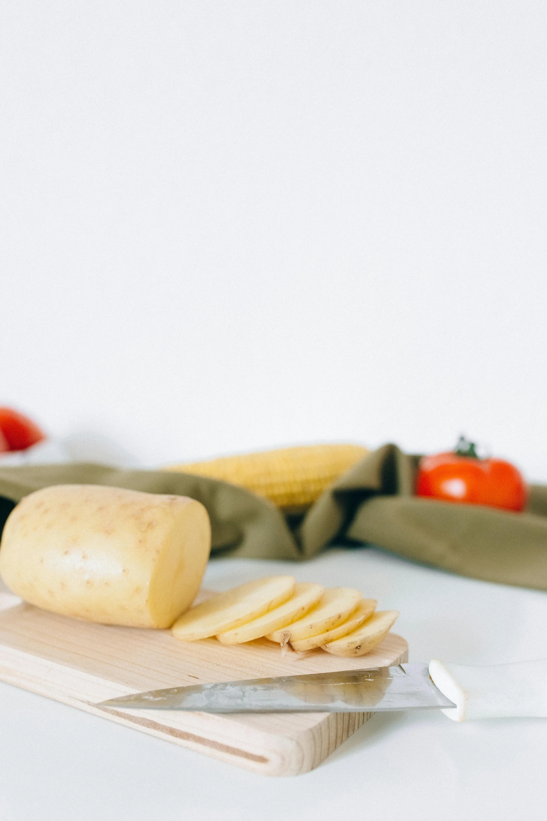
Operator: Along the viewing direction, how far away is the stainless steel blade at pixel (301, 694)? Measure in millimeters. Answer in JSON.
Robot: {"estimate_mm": 476}
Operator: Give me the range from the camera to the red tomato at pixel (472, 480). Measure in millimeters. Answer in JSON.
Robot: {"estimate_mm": 808}
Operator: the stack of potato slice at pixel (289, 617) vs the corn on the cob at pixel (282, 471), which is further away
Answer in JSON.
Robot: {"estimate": "corn on the cob"}
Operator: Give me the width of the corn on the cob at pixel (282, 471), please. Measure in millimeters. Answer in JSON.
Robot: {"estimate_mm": 43}
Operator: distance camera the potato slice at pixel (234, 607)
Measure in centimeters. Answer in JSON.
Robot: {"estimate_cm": 54.6}
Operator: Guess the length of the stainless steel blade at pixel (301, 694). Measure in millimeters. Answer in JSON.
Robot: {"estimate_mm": 146}
